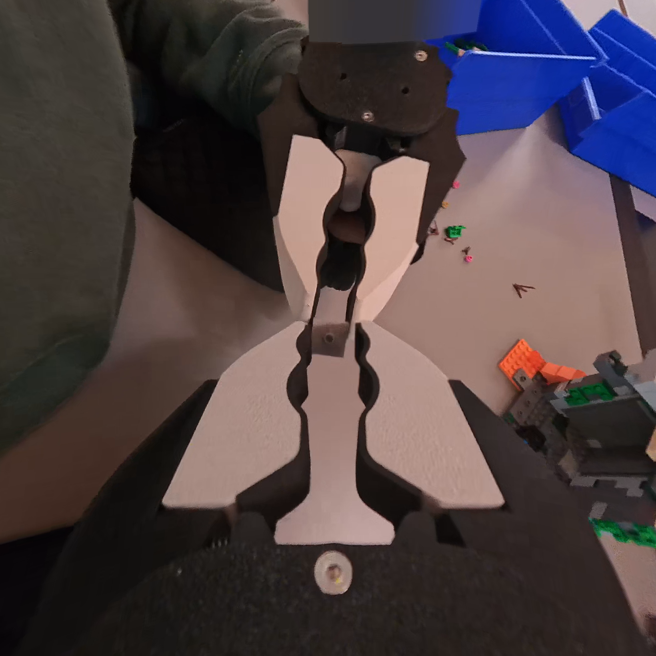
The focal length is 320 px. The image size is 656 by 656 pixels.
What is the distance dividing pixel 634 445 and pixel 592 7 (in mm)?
847

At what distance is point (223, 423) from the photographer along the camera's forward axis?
80mm

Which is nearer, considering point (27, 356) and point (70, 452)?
point (27, 356)

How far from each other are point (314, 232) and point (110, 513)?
126 mm

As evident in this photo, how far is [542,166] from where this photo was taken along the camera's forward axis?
0.478m

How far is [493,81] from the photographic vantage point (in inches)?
14.03

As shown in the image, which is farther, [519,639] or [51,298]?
[51,298]

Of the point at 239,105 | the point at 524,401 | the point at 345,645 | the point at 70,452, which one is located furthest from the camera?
the point at 524,401

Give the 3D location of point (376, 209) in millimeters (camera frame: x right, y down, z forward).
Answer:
(23, -55, 154)

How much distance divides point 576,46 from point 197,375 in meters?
0.616

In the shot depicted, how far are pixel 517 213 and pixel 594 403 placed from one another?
253mm

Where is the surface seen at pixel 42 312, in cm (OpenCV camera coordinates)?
(-14.0, -0.7, 16.1)

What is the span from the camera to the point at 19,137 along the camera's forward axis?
0.448ft

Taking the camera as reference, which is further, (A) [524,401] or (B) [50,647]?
(A) [524,401]

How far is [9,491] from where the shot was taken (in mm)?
165

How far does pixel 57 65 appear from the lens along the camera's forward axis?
143 mm

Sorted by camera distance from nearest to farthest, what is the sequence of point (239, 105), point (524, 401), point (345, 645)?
point (345, 645), point (239, 105), point (524, 401)

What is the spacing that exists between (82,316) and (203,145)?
0.169 meters

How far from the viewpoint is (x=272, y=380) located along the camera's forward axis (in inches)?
3.70

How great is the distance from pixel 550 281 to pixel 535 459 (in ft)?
1.280

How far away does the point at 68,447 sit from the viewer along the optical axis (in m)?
0.180

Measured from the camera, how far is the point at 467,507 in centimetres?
6.0

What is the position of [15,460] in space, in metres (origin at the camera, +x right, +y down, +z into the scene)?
(-0.167, 0.072, 0.171)
